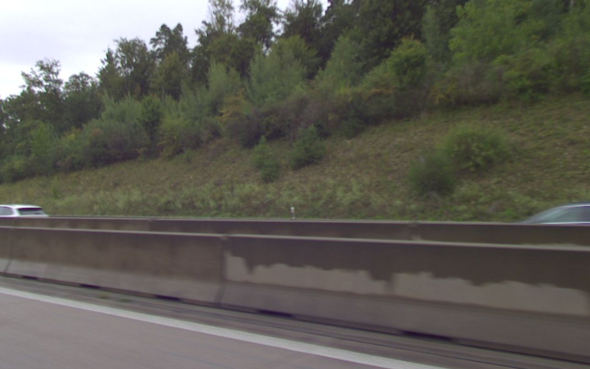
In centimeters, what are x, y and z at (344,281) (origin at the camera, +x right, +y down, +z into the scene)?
(59, 116, 703)

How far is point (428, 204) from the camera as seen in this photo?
100ft

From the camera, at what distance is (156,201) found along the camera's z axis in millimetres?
43439

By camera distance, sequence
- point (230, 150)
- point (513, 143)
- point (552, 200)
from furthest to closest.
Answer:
point (230, 150) > point (513, 143) > point (552, 200)

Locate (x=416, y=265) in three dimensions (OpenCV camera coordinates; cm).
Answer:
(134, 89, 659)

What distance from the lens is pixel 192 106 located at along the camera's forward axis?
7023 centimetres

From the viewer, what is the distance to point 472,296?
6.23m

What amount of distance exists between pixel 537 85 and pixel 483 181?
9011 millimetres

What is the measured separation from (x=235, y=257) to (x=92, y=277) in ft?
10.7

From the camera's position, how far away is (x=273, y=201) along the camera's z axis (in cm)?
3638

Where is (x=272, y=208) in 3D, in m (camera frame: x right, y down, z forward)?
(-1.49, 1.49, 35.80)

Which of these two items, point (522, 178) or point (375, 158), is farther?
point (375, 158)

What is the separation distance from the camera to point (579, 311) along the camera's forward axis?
570cm

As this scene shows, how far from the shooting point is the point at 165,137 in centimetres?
5039

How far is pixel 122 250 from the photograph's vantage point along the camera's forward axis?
9280 millimetres

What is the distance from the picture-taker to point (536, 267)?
591cm

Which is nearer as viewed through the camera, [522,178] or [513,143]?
[522,178]

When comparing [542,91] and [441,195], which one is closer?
[441,195]

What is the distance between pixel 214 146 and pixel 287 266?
136ft

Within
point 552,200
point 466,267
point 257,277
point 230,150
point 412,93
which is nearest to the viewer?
point 466,267

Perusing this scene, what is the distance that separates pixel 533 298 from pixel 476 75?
111ft

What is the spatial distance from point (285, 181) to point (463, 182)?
1178 cm

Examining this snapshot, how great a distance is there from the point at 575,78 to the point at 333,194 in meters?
14.8
